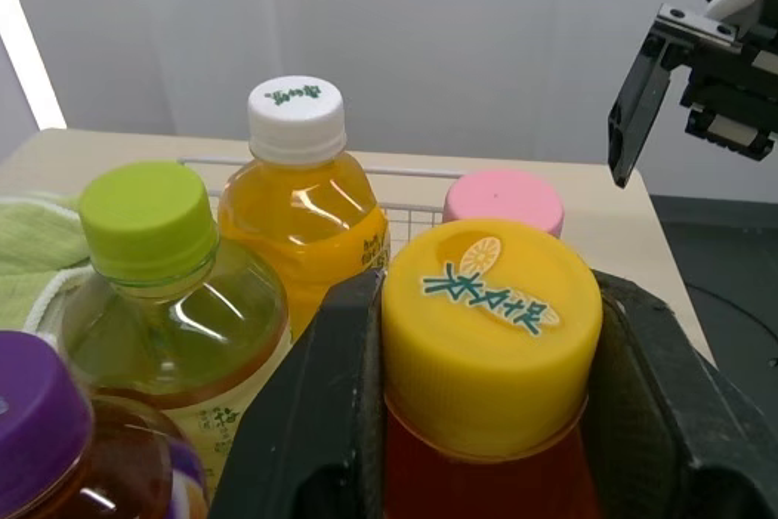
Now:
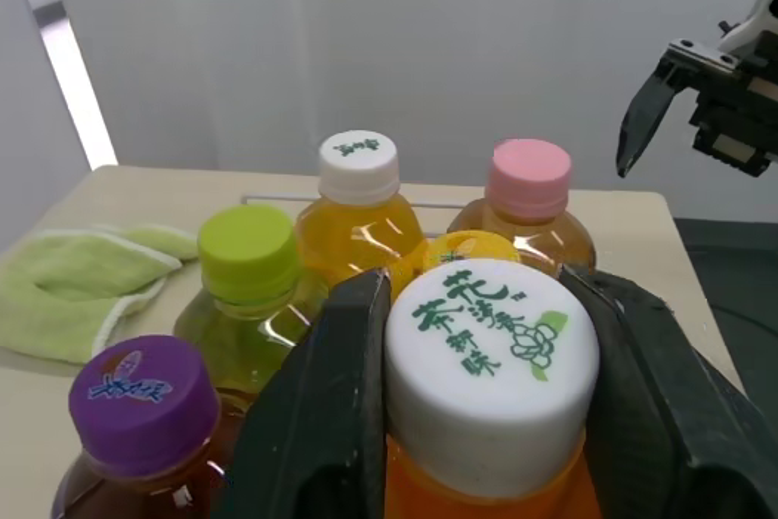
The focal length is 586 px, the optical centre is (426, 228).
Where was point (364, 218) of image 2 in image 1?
[305, 180]
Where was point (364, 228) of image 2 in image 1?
[303, 192]
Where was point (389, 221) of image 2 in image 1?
[335, 184]
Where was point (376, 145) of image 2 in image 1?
[317, 93]
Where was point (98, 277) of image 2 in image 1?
[32, 248]
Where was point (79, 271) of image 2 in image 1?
[10, 242]
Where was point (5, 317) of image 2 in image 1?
out of view
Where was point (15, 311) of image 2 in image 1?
out of view
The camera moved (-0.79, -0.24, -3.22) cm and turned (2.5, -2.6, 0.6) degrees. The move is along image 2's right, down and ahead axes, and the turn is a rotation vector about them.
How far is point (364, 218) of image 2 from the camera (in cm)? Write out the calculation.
In image 1: (305, 180)
Lens distortion: small
Corrected for the turn = (305, 180) rotated by (-2.5, 2.6, -0.6) degrees = (332, 207)
Shift in x = 332 - 364 = -32 px
Pixels from centre = 332 - 426 = -94 px
Depth = (focal length * move right - pixels from centre * move ahead) / shift = (586 * (-0.79) - (-94) * (-3.22)) / (-32) = (-462.94 - 302.68) / (-32) = -765.62 / (-32) = 23.9 cm
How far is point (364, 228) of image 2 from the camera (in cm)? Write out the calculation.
In image 1: (303, 192)
Lens distortion: small
Corrected for the turn = (303, 192) rotated by (-2.5, 2.6, -0.6) degrees = (330, 219)
Shift in x = 330 - 364 = -34 px
Pixels from centre = 330 - 426 = -96 px
Depth = (focal length * move right - pixels from centre * move ahead) / shift = (586 * (-0.79) - (-96) * (-3.22)) / (-34) = (-462.94 - 309.12) / (-34) = -772.06 / (-34) = 22.7 cm
